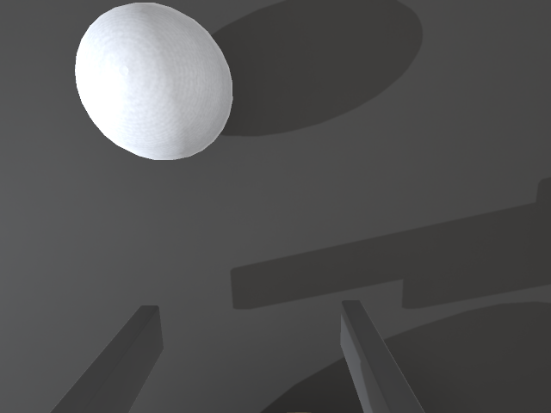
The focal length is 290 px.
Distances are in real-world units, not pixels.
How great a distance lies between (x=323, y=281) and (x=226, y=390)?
0.070m

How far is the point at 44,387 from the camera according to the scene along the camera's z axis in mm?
136

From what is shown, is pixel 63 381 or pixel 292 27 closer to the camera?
pixel 292 27

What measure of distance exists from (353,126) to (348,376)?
111 millimetres

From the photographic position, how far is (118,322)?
0.420ft

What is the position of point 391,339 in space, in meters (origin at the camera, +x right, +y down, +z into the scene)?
(0.051, 0.059, 0.128)

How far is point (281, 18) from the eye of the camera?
0.336 ft

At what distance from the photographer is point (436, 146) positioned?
0.110 meters

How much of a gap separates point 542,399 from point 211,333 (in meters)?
0.155

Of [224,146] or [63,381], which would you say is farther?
[63,381]

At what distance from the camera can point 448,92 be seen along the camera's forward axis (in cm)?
10.6

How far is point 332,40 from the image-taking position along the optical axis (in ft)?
0.339

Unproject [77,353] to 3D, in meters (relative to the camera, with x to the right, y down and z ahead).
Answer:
(-0.090, 0.067, 0.132)

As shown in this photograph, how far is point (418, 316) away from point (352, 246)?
1.73 inches

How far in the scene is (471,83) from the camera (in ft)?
0.347

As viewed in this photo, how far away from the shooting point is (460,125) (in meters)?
0.109

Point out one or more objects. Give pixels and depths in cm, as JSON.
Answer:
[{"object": "ball", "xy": [153, 81], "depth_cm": 6.8}]
